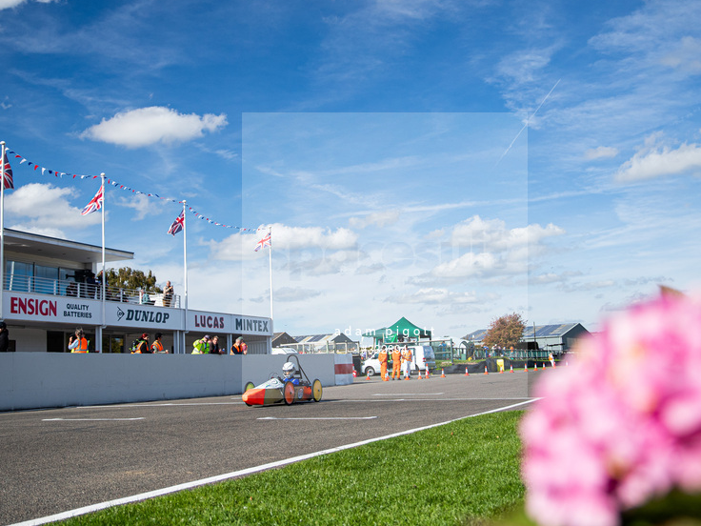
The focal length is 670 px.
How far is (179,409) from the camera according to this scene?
1531 centimetres

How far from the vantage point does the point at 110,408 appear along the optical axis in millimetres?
16708

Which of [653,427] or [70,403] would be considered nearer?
[653,427]

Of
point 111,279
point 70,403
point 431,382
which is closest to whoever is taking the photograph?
point 70,403

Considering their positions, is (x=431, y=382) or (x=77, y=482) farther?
(x=431, y=382)

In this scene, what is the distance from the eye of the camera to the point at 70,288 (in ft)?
121

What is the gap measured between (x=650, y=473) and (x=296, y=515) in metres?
4.04

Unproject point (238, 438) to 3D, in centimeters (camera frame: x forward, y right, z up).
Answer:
(895, -147, -232)

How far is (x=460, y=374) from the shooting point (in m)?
41.9

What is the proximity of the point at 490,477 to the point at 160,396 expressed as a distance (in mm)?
18651

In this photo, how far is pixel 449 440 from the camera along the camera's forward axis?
291 inches

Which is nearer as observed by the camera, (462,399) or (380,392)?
(462,399)

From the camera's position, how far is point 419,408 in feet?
42.5

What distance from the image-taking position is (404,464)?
5988mm

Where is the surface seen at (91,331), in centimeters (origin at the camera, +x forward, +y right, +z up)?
(3639, -1371, -362)

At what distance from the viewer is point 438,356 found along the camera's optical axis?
6242 cm

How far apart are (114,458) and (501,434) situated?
4.27 metres

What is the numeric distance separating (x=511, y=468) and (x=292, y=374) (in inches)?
420

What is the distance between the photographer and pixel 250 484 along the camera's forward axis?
5.35 meters

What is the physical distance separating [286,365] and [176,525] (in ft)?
36.6

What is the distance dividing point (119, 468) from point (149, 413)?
7.81 m

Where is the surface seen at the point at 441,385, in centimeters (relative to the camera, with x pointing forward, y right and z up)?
(2351, 321, -432)

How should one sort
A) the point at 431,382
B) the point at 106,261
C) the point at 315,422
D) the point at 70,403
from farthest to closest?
the point at 106,261 → the point at 431,382 → the point at 70,403 → the point at 315,422
